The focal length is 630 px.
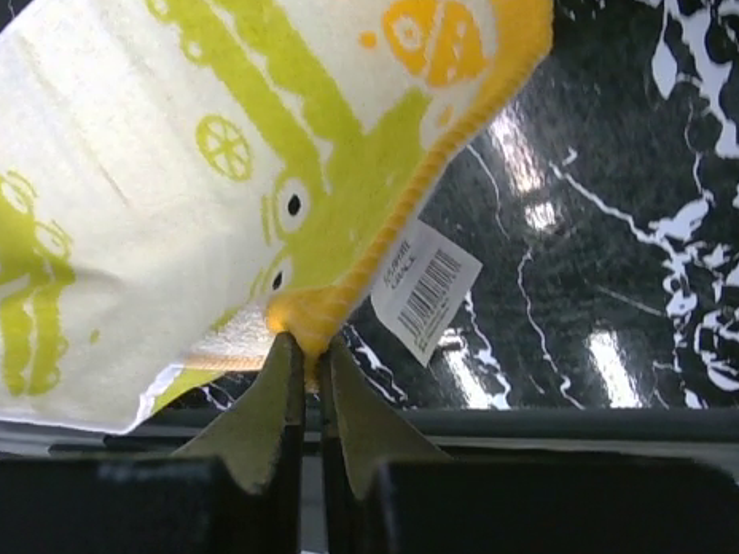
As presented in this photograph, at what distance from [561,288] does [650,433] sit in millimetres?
84

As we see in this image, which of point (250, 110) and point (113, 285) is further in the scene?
point (113, 285)

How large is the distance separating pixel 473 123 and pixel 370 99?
55mm

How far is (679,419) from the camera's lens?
0.27 m

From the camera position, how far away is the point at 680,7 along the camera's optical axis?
0.18 meters

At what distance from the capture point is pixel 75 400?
37.3cm

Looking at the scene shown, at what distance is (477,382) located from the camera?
31.1 centimetres

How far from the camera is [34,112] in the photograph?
32.7 cm

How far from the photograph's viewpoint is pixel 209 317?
342 millimetres

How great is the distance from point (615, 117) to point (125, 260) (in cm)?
28.7

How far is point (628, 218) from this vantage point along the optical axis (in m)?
0.23

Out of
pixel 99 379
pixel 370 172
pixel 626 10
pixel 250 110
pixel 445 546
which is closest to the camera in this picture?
pixel 445 546

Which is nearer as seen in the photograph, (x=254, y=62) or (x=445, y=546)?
(x=445, y=546)

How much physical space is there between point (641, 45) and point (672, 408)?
6.05 inches

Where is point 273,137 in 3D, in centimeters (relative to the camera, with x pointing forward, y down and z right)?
(26.8, -6.1, -4.2)

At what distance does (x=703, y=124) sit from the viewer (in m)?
0.20

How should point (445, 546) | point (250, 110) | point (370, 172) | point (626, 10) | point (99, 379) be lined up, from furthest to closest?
point (99, 379), point (250, 110), point (370, 172), point (626, 10), point (445, 546)

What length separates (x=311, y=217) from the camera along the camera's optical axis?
279 mm

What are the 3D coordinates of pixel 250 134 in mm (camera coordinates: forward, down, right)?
(272, -63, -53)

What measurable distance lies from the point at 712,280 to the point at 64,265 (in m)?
0.38

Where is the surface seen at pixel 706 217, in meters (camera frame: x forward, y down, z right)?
(0.213, -0.020, 0.111)

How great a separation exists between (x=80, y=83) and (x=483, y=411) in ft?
0.86

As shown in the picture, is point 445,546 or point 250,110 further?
point 250,110
